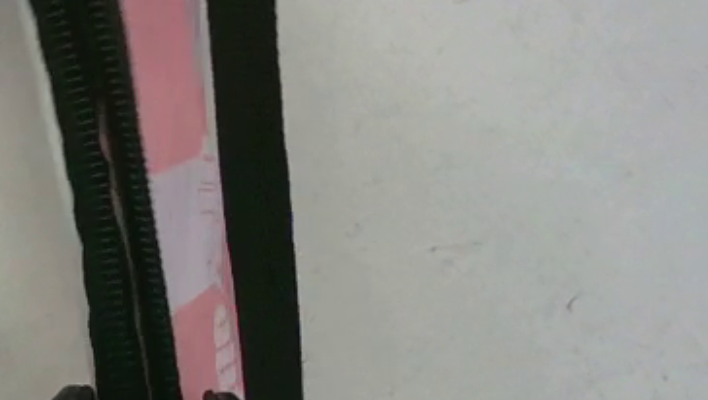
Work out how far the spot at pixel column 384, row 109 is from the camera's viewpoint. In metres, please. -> About 0.349 metres
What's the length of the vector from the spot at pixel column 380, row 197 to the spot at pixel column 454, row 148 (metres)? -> About 0.037 metres
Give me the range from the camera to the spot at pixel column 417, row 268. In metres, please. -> About 0.350 metres
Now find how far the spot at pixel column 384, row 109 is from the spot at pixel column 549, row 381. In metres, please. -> About 0.132 metres
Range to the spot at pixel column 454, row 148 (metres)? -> About 0.359 metres
